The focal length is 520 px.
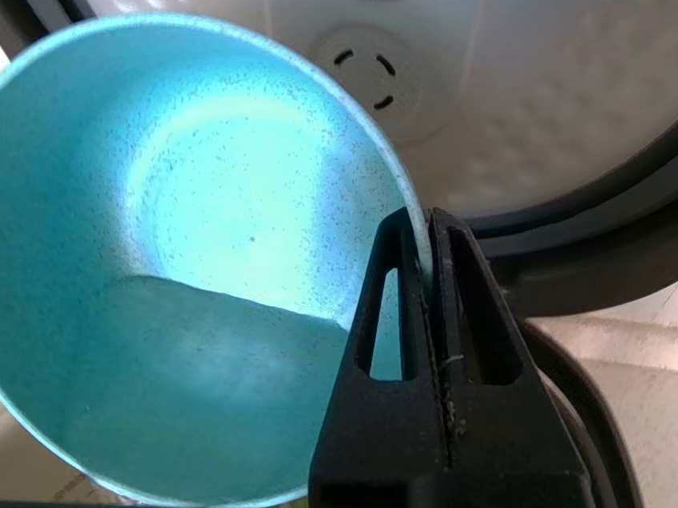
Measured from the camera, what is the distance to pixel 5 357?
0.154 meters

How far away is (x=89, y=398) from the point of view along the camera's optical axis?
0.166 m

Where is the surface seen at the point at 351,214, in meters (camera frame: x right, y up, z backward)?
(0.004, 0.013, -0.169)

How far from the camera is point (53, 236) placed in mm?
169

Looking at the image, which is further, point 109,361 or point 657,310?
point 657,310

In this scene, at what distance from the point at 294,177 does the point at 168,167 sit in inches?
1.70

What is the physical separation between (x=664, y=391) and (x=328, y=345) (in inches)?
13.92

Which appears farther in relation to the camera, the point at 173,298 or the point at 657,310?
the point at 657,310

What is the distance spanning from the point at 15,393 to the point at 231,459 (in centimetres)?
6.5

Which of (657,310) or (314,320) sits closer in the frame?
(314,320)

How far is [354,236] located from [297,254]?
0.87 inches

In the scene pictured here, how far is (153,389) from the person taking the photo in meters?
0.175

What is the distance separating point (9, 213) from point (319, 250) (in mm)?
93

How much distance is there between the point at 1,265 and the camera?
6.16 inches

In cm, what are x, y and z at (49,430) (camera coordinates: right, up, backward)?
(-8.3, -5.1, -15.3)

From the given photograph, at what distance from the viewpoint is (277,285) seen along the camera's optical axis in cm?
18.7

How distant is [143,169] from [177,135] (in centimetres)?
1.8

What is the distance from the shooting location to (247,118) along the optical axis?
0.163 m

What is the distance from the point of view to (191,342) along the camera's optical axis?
0.184 m

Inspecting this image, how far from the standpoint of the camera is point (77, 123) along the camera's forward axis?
15.6 cm

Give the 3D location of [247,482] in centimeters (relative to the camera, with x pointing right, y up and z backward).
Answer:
(-2.8, -7.0, -16.0)
